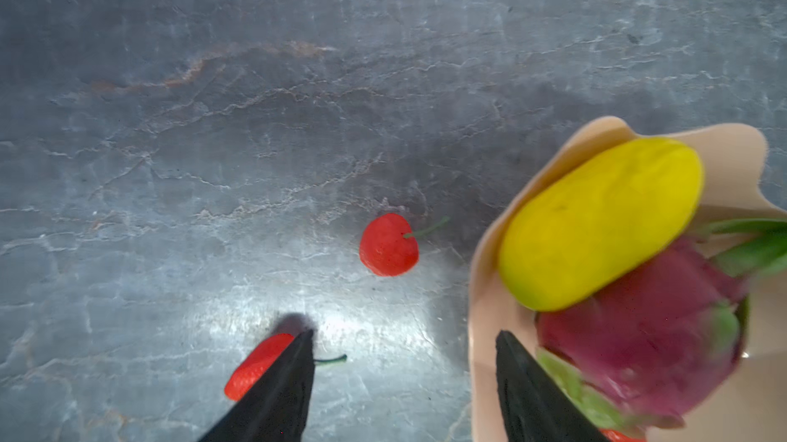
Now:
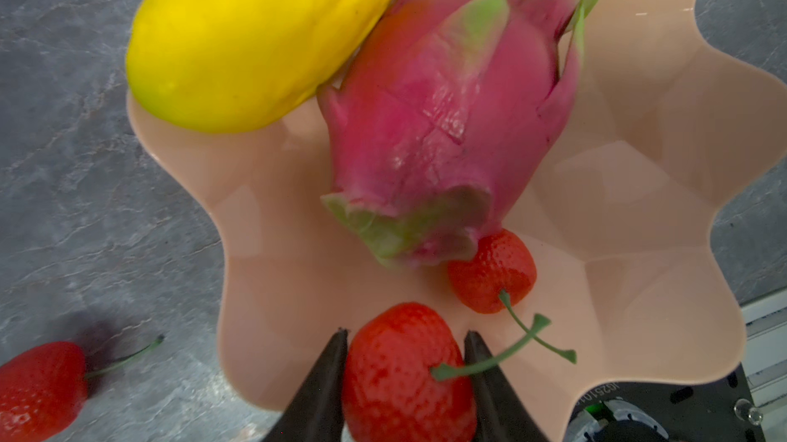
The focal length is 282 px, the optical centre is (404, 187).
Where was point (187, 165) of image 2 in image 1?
[477, 296]
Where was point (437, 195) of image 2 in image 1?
[656, 414]
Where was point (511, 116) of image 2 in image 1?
[711, 382]
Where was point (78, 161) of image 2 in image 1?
[337, 205]
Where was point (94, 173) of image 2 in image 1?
[344, 218]
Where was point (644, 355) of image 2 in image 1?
out of view
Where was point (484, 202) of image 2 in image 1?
[676, 425]
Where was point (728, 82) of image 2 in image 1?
out of view
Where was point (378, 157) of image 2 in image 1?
[628, 374]
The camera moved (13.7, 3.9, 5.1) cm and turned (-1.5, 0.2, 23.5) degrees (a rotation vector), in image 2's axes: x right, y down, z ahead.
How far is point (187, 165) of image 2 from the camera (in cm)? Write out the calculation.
Same point in image 1: (477, 296)
Lens distortion: small
Without the rotation = (477, 296) rotated by (1.5, -0.2, -23.5) degrees = (511, 250)
Parallax in x = 511 - 187 = 324 px
Pixels from centre = 511 - 404 = 107 px
Depth = (focal length × move right - pixels from centre × move ahead) / parallax = (282 × 13.7 - 107 × 5.1) / 324 = (3863.4 - 545.7) / 324 = 3317.7 / 324 = 10.2 cm
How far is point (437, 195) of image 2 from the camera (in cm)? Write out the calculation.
Same point in image 1: (656, 414)
Lens distortion: small, but non-square pixels can throw off triangulation
Estimated depth ≈ 8.3 cm
